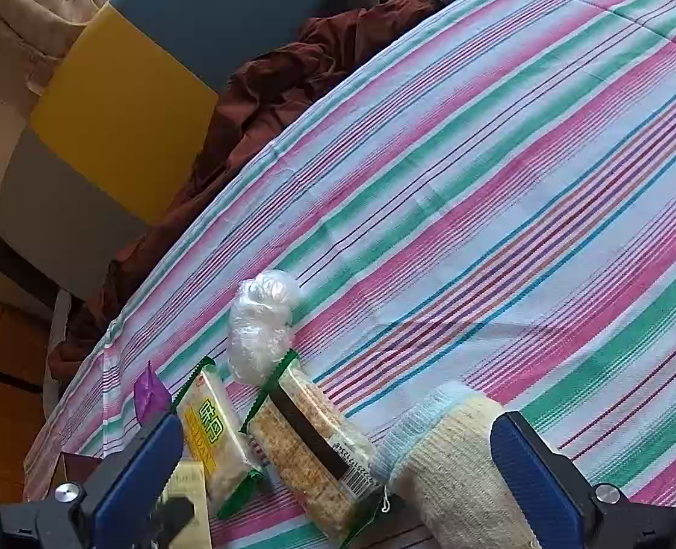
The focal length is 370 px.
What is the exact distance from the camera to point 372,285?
0.222 metres

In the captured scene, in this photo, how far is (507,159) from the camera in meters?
0.202

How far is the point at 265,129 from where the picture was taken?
464 millimetres

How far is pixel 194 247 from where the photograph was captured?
1.224 ft

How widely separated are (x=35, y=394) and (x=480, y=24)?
163.2cm

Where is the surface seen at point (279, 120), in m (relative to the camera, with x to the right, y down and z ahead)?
(-0.078, -0.211, 0.471)

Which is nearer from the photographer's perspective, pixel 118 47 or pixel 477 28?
pixel 477 28

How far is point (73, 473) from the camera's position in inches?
11.02

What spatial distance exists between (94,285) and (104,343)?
26.07 inches

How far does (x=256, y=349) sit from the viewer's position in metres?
0.218

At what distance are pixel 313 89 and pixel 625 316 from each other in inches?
19.00

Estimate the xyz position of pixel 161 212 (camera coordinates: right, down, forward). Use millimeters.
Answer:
(-460, -168, 882)

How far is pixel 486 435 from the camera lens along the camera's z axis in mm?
113

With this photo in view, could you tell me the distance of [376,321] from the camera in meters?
0.208

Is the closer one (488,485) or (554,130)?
(488,485)

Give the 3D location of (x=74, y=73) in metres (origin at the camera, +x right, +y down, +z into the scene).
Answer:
(-0.625, -0.500, 0.624)

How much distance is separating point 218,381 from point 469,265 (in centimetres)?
18.8

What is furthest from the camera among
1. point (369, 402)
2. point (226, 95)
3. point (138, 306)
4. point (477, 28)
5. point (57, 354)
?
point (57, 354)

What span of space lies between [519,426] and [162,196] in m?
0.949

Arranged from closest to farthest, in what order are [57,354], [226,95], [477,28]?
[477,28]
[226,95]
[57,354]

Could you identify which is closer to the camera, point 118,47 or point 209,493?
point 209,493

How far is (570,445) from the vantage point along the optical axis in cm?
12.1

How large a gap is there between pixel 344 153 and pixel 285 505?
0.260 m
